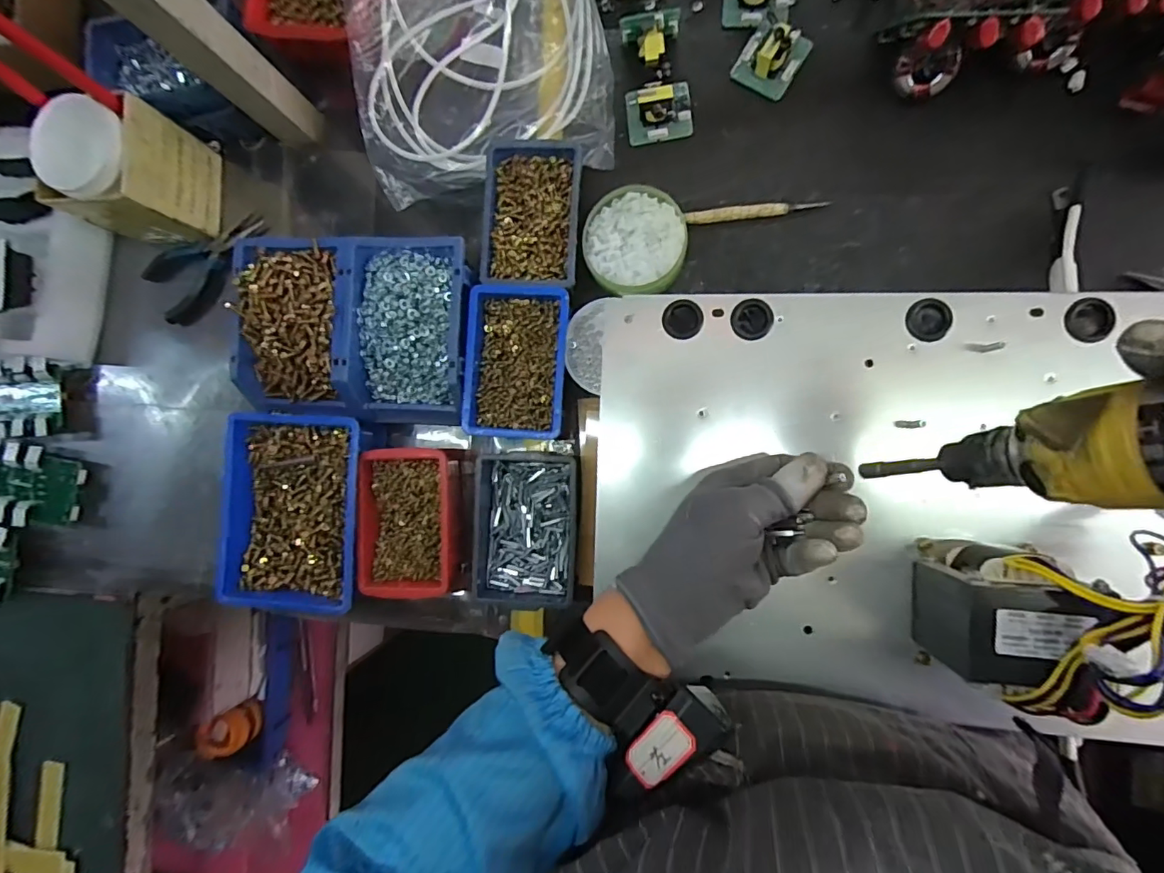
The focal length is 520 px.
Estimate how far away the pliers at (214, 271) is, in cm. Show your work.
Edge pixels: (146, 280), (262, 216)
True span parallel to the image plane ~ 15.7 cm
Apparent span = sqrt((262 - 146)**2 + (280 - 216)**2) = 132 px
Depth = focal length * true span / apparent span = 520 * 15.7 / 132 = 61.8 cm
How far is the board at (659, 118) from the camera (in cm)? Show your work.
Edge pixels: (626, 119), (691, 109)
True span parallel to the image plane ~ 6.7 cm
Apparent span = sqrt((691 - 626)**2 + (119 - 109)**2) = 66 px
Depth = focal length * true span / apparent span = 520 * 6.7 / 66 = 52.8 cm
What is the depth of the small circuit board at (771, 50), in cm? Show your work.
Edge pixels: (791, 24), (750, 90)
True span parallel to the image plane ~ 7.6 cm
Apparent span = sqrt((791 - 750)**2 + (90 - 24)**2) = 78 px
Depth = focal length * true span / apparent span = 520 * 7.6 / 78 = 50.7 cm
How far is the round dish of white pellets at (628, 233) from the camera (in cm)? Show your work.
Edge pixels: (634, 184), (634, 295)
True span parallel to the image plane ~ 11.1 cm
Apparent span = 295 - 184 = 111 px
Depth = focal length * true span / apparent span = 520 * 11.1 / 111 = 52.0 cm
